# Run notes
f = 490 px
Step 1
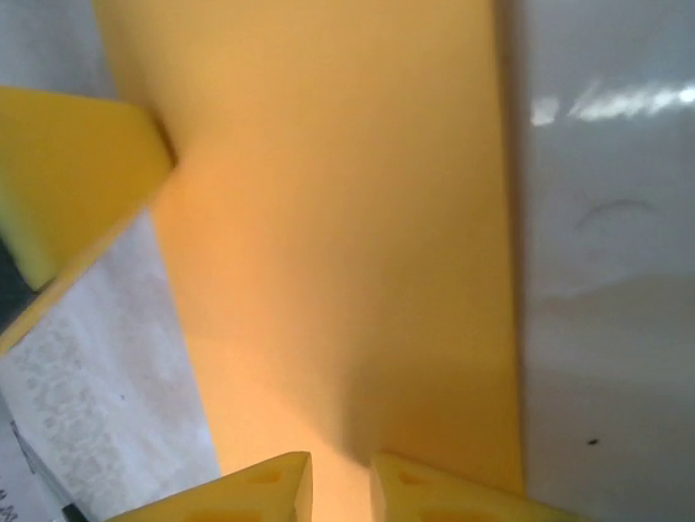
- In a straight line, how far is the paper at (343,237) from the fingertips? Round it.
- about 5 cm
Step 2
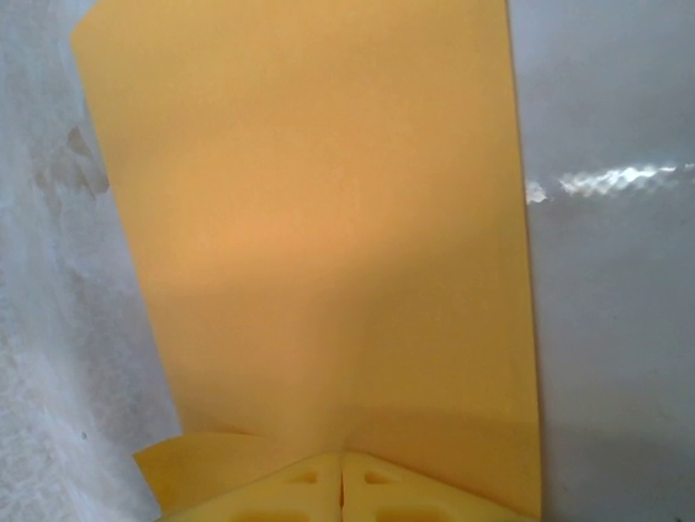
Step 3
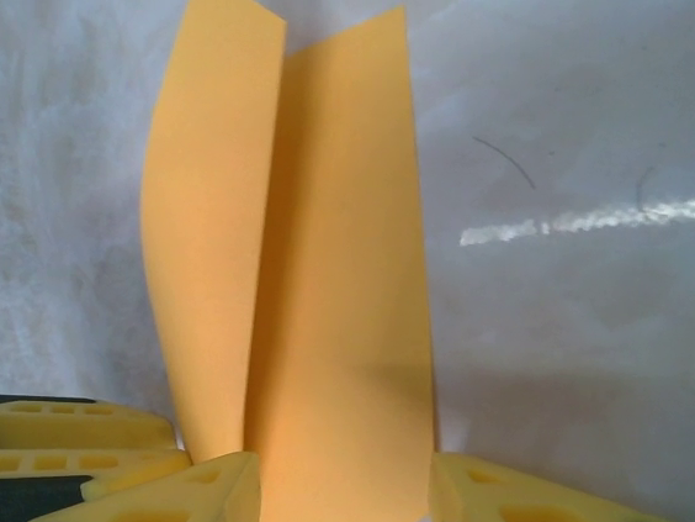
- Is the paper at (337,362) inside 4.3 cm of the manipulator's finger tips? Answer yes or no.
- yes
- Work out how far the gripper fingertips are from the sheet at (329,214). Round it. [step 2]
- about 5 cm
